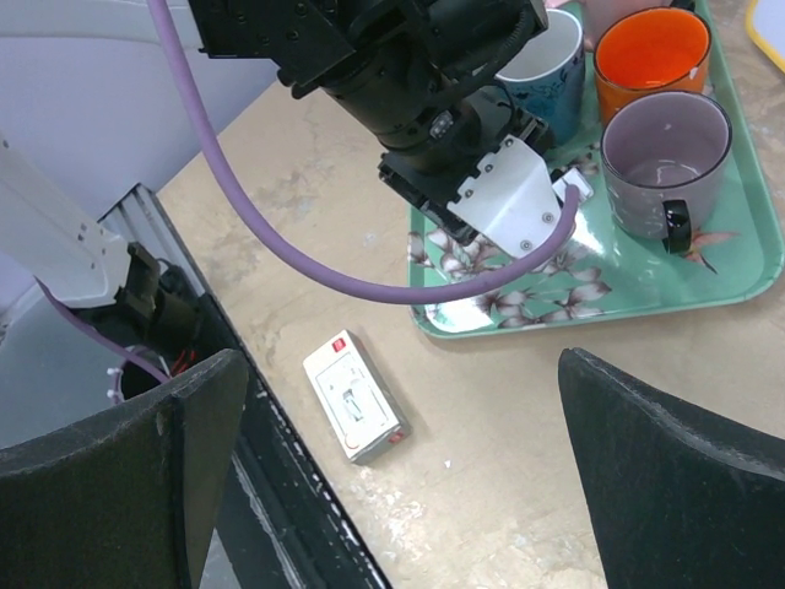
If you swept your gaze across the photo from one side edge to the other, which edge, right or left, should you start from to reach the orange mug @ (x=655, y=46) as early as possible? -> right
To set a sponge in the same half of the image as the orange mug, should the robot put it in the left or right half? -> right
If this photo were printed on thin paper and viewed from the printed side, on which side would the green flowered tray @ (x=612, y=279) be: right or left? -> right
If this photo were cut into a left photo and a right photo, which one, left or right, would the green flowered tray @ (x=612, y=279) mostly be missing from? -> left
